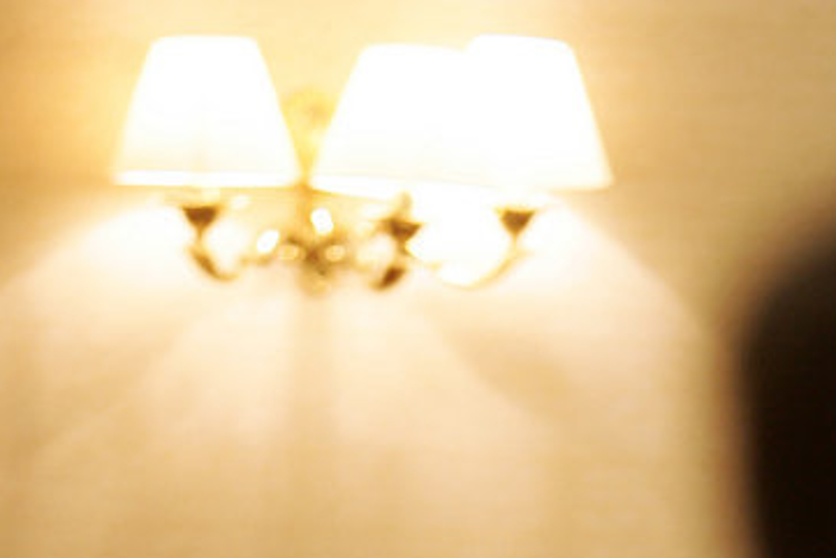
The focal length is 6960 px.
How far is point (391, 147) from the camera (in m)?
5.351
